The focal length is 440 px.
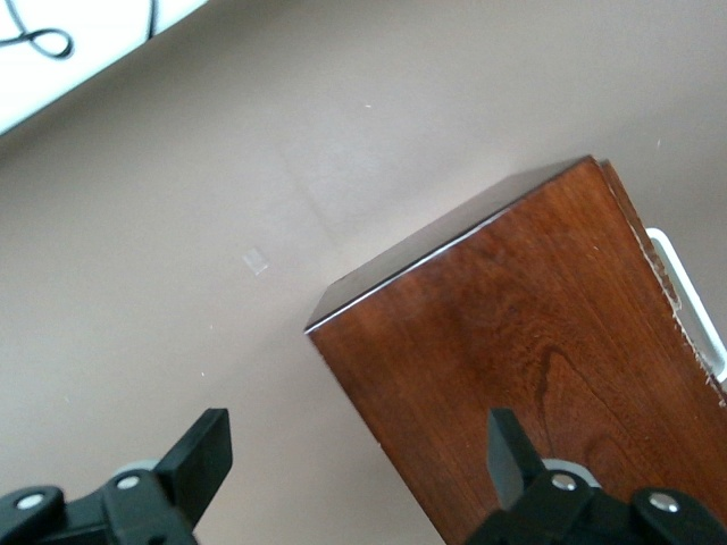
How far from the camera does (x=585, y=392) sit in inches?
13.83

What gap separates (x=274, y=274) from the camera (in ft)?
1.802

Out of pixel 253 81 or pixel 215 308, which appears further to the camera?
pixel 215 308

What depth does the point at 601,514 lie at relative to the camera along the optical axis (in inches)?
3.87

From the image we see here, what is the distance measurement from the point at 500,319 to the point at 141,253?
0.439 meters

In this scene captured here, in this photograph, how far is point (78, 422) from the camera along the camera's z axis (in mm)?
575

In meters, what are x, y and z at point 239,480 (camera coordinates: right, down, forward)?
(-0.171, 0.272, 0.585)

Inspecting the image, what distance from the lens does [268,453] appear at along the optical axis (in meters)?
0.580

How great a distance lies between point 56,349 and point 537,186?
23.61 inches

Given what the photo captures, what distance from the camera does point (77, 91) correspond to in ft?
1.710

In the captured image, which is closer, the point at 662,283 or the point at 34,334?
the point at 662,283

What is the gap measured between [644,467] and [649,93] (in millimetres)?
421

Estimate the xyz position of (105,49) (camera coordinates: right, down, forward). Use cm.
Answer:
(-27.2, -23.7, 45.4)

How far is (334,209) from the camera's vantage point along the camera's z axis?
0.538 m

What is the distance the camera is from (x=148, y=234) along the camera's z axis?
0.542 meters

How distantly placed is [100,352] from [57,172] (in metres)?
0.230

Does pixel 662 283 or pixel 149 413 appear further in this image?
pixel 149 413

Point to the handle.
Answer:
(687, 300)
